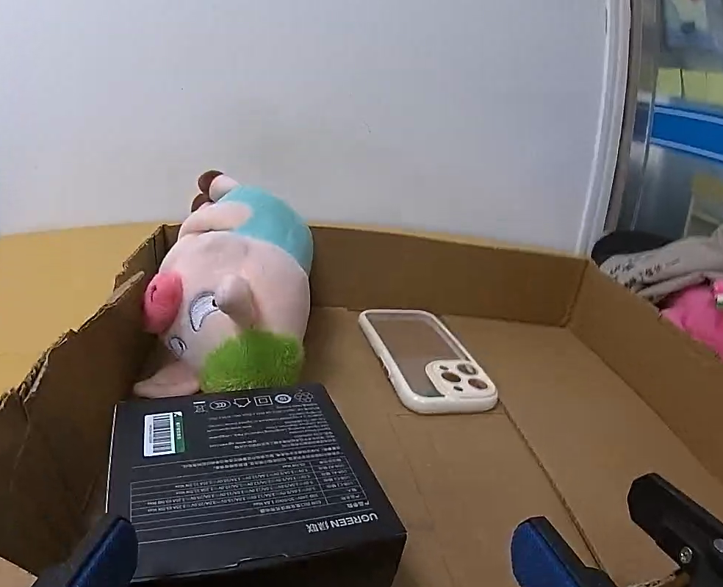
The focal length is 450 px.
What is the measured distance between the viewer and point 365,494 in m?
0.15

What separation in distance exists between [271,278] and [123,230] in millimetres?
606

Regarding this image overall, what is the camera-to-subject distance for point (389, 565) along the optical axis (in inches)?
5.38

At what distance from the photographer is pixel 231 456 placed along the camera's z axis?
15.5 cm

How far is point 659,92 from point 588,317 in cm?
85.2

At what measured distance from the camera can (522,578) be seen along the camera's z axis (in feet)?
0.30

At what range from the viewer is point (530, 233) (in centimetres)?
100.8

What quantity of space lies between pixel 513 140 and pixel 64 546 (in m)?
1.00

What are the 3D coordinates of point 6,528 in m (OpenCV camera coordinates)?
(-0.123, 0.074, 0.103)

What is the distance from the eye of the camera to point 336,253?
1.339ft

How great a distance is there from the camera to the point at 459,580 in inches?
6.44

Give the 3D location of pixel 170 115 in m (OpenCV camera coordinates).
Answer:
(-0.338, -0.345, 0.739)

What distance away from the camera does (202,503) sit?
130 millimetres

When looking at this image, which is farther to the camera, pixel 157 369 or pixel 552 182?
pixel 552 182

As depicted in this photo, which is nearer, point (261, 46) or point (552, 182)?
point (261, 46)

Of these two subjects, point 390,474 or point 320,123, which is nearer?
point 390,474

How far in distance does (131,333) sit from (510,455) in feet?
0.80

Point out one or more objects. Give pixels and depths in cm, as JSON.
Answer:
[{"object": "black box", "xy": [251, 499], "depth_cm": 13.6}, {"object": "plush pig", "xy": [236, 293], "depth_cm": 21.1}]
